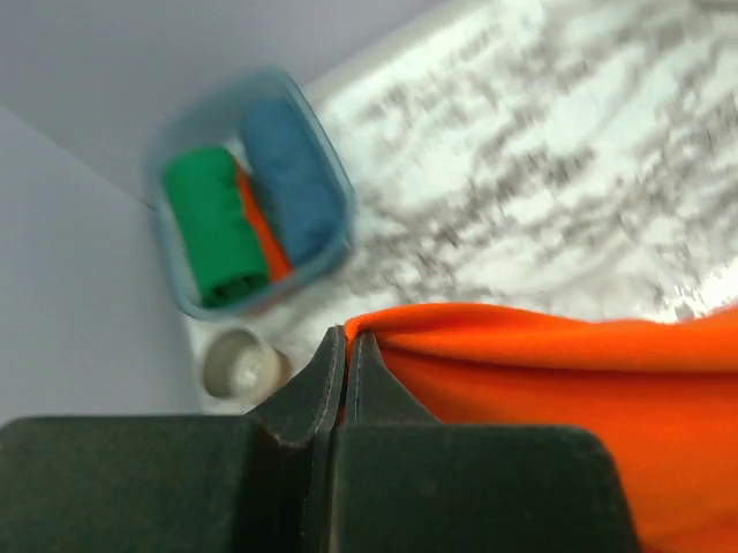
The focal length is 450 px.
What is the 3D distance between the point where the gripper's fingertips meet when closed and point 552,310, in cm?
36.5

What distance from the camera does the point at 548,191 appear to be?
0.514 metres

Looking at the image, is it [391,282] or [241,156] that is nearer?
[391,282]

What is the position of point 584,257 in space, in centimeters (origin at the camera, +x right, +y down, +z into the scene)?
(22.2, -2.6, 47.1)

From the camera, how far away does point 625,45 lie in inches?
21.97

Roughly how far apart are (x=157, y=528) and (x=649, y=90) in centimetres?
64.5

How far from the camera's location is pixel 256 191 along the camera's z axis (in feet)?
2.030

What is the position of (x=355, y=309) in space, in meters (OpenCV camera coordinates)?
(-0.019, 0.032, 0.536)

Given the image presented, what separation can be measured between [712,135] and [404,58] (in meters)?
0.415

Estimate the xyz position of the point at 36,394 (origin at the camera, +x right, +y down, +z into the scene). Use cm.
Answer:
(-30.2, 10.1, 40.2)

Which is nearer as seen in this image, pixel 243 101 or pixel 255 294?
pixel 255 294

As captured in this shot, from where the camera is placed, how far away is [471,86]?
613 millimetres

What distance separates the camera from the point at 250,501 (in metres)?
0.042

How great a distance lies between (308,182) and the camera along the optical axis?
55.8cm

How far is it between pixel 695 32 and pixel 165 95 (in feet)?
2.259

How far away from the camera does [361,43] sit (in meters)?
0.693

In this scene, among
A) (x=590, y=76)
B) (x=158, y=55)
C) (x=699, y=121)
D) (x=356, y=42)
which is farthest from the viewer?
(x=356, y=42)

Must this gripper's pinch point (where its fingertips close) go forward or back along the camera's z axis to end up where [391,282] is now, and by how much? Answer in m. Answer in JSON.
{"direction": "forward", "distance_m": 0.385}

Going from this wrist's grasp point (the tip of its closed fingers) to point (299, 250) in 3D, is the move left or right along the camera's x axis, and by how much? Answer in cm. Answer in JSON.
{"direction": "left", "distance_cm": 7.7}

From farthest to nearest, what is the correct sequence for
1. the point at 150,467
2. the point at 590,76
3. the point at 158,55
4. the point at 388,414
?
1. the point at 158,55
2. the point at 590,76
3. the point at 388,414
4. the point at 150,467

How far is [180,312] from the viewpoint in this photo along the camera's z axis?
26.29 inches

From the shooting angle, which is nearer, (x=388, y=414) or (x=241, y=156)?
(x=388, y=414)

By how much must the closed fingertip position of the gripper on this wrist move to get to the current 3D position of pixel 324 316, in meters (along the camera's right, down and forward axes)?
(-0.051, 0.023, 0.397)

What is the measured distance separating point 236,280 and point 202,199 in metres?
0.115

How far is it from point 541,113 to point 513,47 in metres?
0.127

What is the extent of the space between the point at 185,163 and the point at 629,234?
528 millimetres

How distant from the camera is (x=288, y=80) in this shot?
0.628 m
